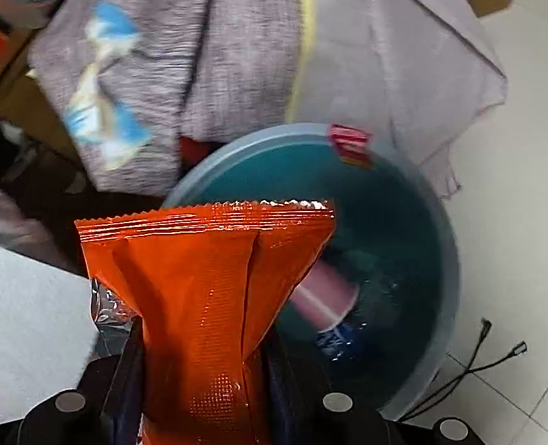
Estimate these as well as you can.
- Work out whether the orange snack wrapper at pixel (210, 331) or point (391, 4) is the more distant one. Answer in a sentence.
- Looking at the orange snack wrapper at pixel (210, 331) and point (391, 4), the one further back is point (391, 4).
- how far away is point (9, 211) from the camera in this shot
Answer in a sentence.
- Along the camera's viewing axis, point (9, 211) is 335 mm out.
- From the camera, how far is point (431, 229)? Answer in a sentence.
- The distance from the camera to point (431, 229) is 238 mm.
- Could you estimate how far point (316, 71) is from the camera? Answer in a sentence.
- The camera's distance to point (316, 71) comes out to 338 mm.
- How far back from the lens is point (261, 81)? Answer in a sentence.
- In this image, the depth of point (261, 81) is roughly 311 mm.
